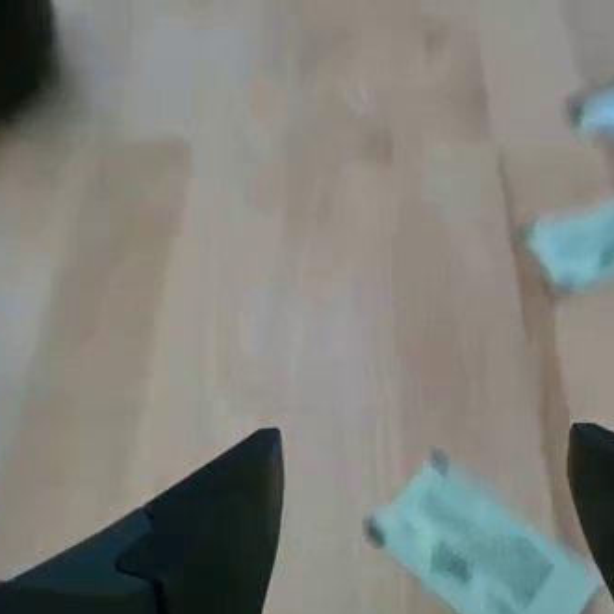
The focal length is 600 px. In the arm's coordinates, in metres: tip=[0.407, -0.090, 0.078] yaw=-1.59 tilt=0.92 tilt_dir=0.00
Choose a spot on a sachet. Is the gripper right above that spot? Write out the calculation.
Sachet: at (483, 559)
Spot straight below the gripper: (408, 556)
Offset right in the picture ~ 0.022 m
Offset up in the picture ~ -0.002 m
Picture right, in the arm's axes = (cos(yaw), sin(yaw)) = (cos(-1.59), sin(-1.59)) = (-0.019, -1.000)
Picture up, in the arm's axes = (-sin(yaw), cos(yaw)) = (1.000, -0.019)
Move = offset right * picture right + offset up * picture up = 0.022 * (-0.019, -1.000) + (-0.002) * (1.000, -0.019) = (-0.002, -0.022) m
Goal = tip + move = (0.407, -0.090) + (-0.002, -0.022) = (0.405, -0.112) m
Length of the move = sqrt((-0.002)**2 + (-0.022)**2) = 0.022 m
Lined up (within 0.02 m)? 0.022 >= 0.02, so no
